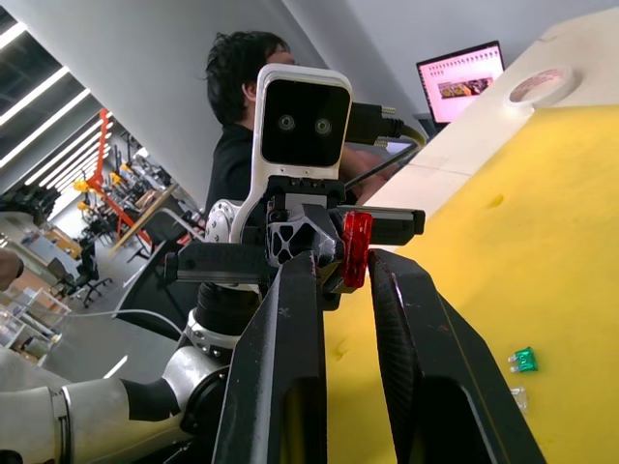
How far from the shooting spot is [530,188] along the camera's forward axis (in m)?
0.431

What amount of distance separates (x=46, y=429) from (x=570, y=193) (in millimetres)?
492

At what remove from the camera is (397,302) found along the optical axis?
7.1 centimetres

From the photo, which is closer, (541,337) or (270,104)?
(270,104)

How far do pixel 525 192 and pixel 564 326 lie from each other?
19.3 cm

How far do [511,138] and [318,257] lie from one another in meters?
0.530

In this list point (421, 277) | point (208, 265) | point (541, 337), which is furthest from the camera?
point (541, 337)

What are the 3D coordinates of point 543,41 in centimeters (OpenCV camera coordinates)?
(47.3, -38.2, 76.7)

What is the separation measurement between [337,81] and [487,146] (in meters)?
0.494

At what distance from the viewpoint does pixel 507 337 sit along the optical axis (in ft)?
1.013

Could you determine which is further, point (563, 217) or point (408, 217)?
point (563, 217)

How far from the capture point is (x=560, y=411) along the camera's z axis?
24.7 centimetres

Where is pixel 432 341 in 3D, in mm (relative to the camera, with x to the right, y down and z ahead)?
(20, 19, 63)

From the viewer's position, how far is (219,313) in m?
0.305

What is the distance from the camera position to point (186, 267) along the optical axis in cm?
16.1

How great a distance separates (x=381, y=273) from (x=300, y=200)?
0.321 feet

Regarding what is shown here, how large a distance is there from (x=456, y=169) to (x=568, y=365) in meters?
0.388

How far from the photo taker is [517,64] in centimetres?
76.0

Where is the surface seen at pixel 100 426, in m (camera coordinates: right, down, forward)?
(-0.152, 0.143, 0.274)

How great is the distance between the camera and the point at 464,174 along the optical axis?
0.576 metres

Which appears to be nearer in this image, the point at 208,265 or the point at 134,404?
the point at 208,265

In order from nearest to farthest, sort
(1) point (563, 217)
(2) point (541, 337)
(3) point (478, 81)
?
1. (2) point (541, 337)
2. (1) point (563, 217)
3. (3) point (478, 81)

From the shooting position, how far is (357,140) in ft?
0.667
